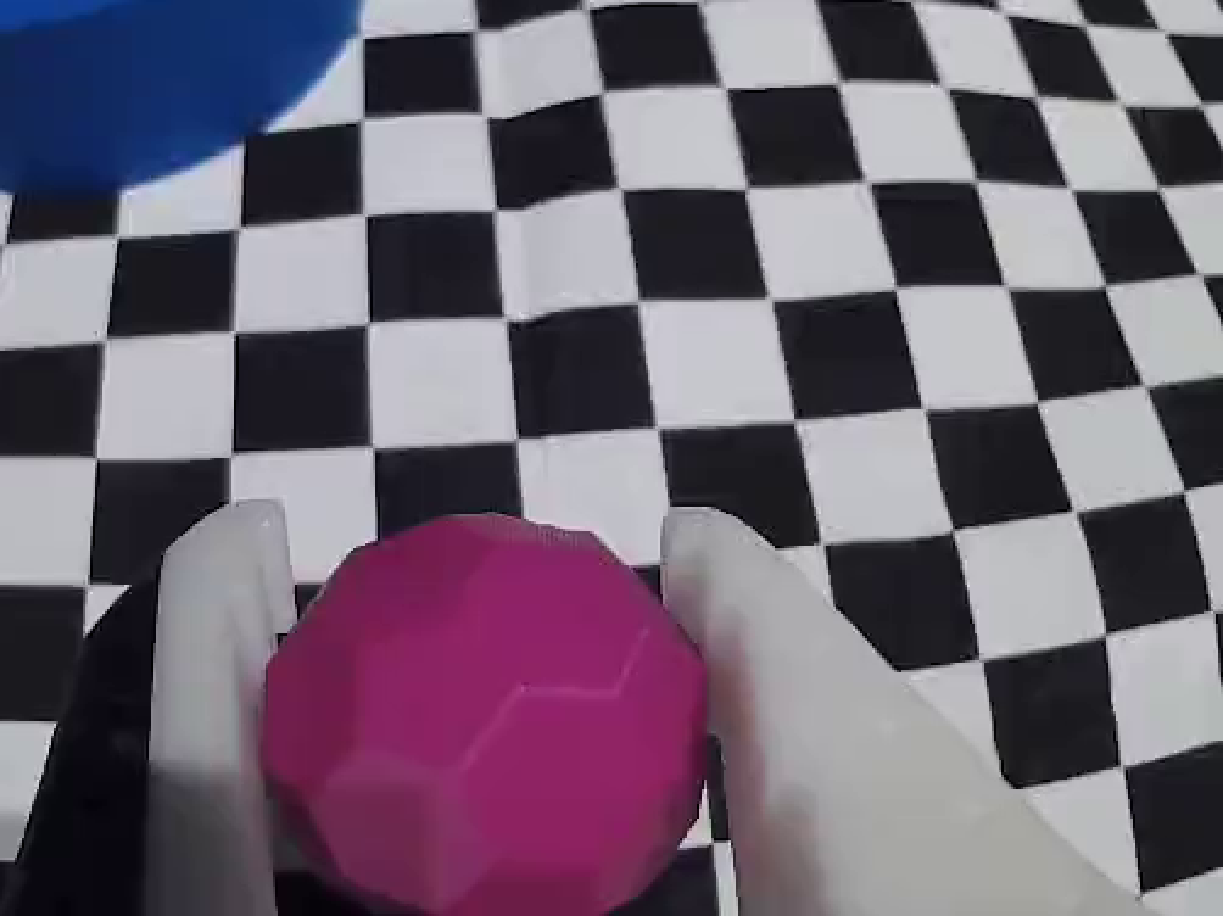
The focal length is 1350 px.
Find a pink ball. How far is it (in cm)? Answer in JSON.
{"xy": [483, 734], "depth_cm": 8.1}
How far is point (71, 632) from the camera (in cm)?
16.5
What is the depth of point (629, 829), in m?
0.084
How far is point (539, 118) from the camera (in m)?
0.216
